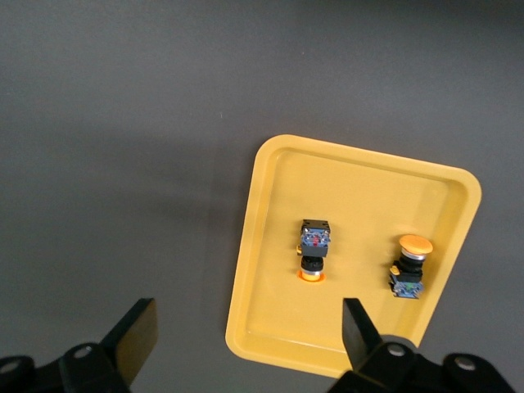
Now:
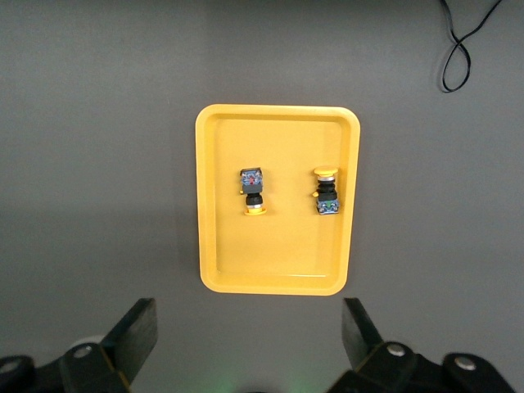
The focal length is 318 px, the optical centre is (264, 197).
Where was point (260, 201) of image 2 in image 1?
[321, 267]
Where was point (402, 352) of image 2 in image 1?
on the gripper
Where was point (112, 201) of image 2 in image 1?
[127, 227]
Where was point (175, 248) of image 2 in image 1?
[198, 295]
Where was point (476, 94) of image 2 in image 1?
out of view
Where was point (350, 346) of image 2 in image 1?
on the gripper
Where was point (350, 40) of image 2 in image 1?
[496, 74]
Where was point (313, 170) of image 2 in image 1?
[396, 238]
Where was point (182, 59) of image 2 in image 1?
[252, 60]
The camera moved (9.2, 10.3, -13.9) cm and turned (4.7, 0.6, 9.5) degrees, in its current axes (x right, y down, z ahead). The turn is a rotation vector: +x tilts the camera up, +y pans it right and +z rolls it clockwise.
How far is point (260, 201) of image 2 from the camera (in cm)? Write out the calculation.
In image 1: (321, 267)
Lens distortion: small
Without the rotation = (321, 267) rotated by (-4.7, -0.6, -9.5) degrees = (332, 284)
Shift in y = 284 - 201 = 83 px
Pixels from centre = 284 - 197 = 87 px
Depth = (focal length · move down - pixels from centre · move ahead) / shift = (318 · 10.3 - 87 · (-13.9)) / 83 = (3275.4 - (-1209.3)) / 83 = 4484.7 / 83 = 54.0 cm
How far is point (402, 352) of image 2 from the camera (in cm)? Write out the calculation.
In image 1: it moves with the camera, so can't triangulate
Depth ≈ 10.2 cm
